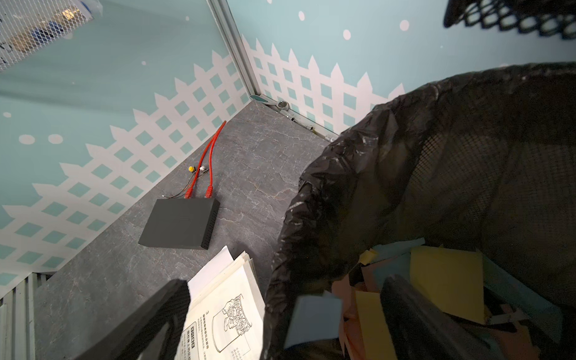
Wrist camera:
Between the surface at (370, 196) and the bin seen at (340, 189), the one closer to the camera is the bin seen at (340, 189).
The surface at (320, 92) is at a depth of 47 centimeters.
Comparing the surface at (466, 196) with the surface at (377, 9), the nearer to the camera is the surface at (466, 196).
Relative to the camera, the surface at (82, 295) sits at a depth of 44 centimeters.
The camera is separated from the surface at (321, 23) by 35 centimeters.
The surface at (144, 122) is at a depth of 51 centimeters.
